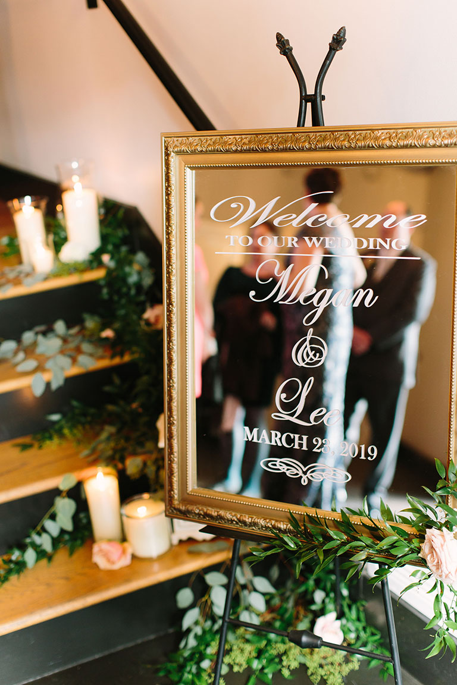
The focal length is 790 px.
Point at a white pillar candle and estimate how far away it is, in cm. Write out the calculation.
Position in the image: (104, 505)
Edges: (99, 470), (108, 539)
Apparent span = √((108 − 99)² + (539 − 470)²) = 70 px
Actual span ≈ 14.5 cm
Distance from the camera = focal length × actual span / apparent span = 790 × 14.5 / 70 = 163.6 cm
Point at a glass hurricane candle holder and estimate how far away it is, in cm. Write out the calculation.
Position in the image: (80, 205)
Edges: (73, 159), (86, 257)
Apparent span = √((86 − 73)² + (257 − 159)²) = 99 px
Actual span ≈ 22.9 cm
Distance from the camera = focal length × actual span / apparent span = 790 × 22.9 / 99 = 182.7 cm
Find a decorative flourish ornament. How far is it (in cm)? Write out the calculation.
Position in the image: (306, 470)
Edges: (260, 463), (350, 478)
Apparent span = √((350 − 260)² + (478 − 463)²) = 91 px
Actual span ≈ 14.5 cm
Distance from the camera = focal length × actual span / apparent span = 790 × 14.5 / 91 = 125.9 cm
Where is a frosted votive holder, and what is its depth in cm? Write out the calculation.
Position in the image: (146, 526)
Edges: (136, 495), (155, 556)
Apparent span = √((155 − 136)² + (556 − 495)²) = 64 px
Actual span ≈ 13.2 cm
Distance from the camera = focal length × actual span / apparent span = 790 × 13.2 / 64 = 162.9 cm
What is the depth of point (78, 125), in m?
2.087
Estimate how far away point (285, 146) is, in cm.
120.5
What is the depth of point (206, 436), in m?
1.325
